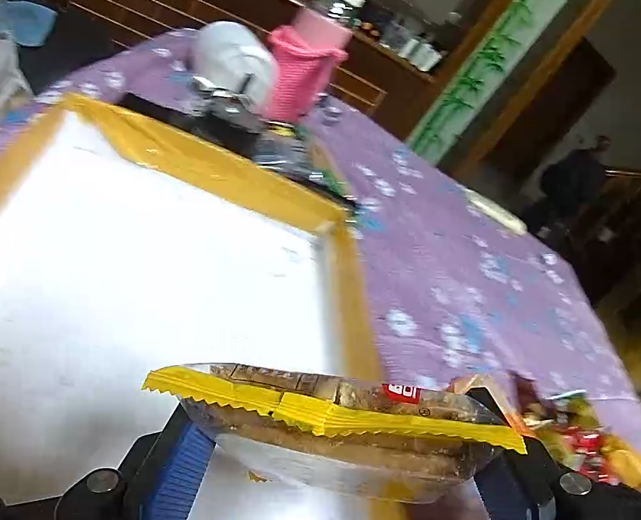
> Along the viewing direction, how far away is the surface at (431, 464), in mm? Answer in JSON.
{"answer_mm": 89}
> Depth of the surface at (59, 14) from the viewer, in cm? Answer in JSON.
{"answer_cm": 93.9}
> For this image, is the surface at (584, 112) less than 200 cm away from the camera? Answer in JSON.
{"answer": false}
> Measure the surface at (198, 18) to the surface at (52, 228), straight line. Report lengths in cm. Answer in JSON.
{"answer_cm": 104.4}
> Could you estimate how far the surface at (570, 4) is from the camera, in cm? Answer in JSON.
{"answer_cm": 109.7}
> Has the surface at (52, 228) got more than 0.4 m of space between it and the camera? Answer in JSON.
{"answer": false}
